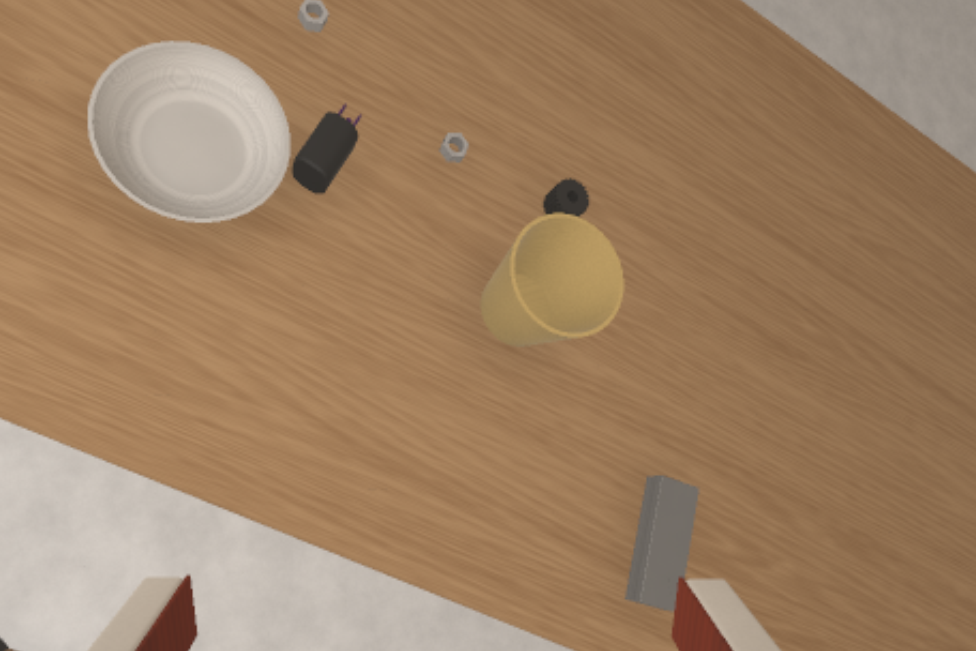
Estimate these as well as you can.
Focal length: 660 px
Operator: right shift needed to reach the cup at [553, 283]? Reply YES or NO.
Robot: YES
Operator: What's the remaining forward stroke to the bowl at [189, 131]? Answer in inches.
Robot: 14.9 in
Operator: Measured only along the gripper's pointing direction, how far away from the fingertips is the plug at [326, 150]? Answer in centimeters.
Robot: 37.0 cm
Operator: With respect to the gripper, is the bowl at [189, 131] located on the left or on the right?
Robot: left
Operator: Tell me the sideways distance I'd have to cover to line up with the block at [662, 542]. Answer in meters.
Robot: 0.181 m to the right
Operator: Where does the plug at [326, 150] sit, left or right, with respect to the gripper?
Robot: left
